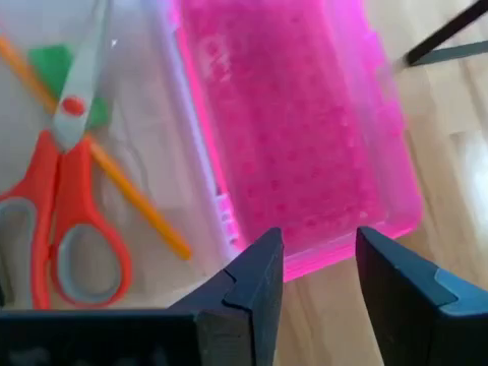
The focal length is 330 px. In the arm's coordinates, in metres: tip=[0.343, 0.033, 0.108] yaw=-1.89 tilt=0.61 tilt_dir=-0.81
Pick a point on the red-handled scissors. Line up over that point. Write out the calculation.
Red-handled scissors: at (49, 203)
Where the gripper would land: (252, 240)
Error right in the picture ~ -0.109 m
Error up in the picture ~ 0.018 m
Picture right, in the arm's axes = (cos(yaw), sin(yaw)) = (cos(-1.89), sin(-1.89)) = (-0.314, -0.949)
Picture up, in the arm's axes = (-sin(yaw), cos(yaw)) = (0.949, -0.314)
Move = error right * picture right + error up * picture up = -0.109 * (-0.314, -0.949) + 0.018 * (0.949, -0.314) = (0.051, 0.098) m
New position = tip + move = (0.343, 0.033) + (0.051, 0.098) = (0.394, 0.131) m
Length of the move = sqrt(0.051**2 + 0.098**2) = 0.110 m
Lined up to begin with (within 0.02 m)? 0.110 >= 0.02, so no
